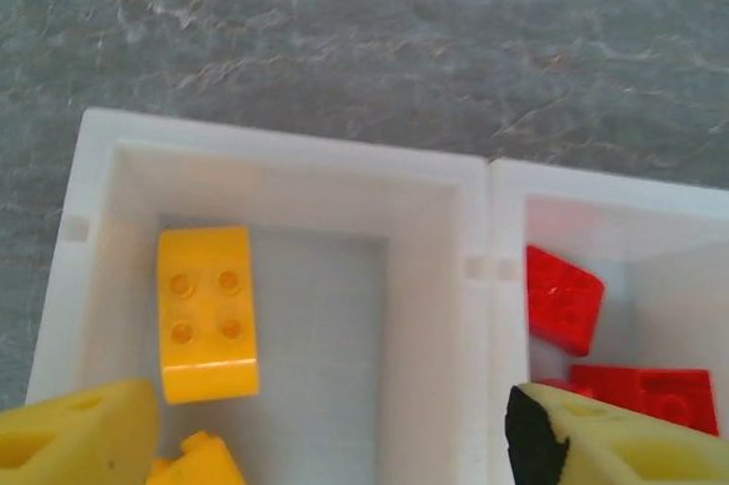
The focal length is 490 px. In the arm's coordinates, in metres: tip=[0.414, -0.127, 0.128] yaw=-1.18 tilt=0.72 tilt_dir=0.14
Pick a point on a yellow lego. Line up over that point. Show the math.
Yellow lego: at (208, 331)
Where the gripper would land: (274, 380)
Error right in the picture ≈ -0.026 m
Error up in the picture ≈ 0.018 m
Picture right, in the arm's axes = (cos(yaw), sin(yaw)) = (cos(-1.18), sin(-1.18)) = (0.381, -0.925)
Picture up, in the arm's axes = (-sin(yaw), cos(yaw)) = (0.925, 0.381)
Move = error right × picture right + error up × picture up = -0.026 × (0.381, -0.925) + 0.018 × (0.925, 0.381) = (0.007, 0.031) m
New position = tip + move = (0.414, -0.127) + (0.007, 0.031) = (0.421, -0.096) m
Length of the move = √(0.007² + 0.031²) = 0.032 m
Lined up already (within 0.02 m)? 0.032 ≥ 0.02, so no
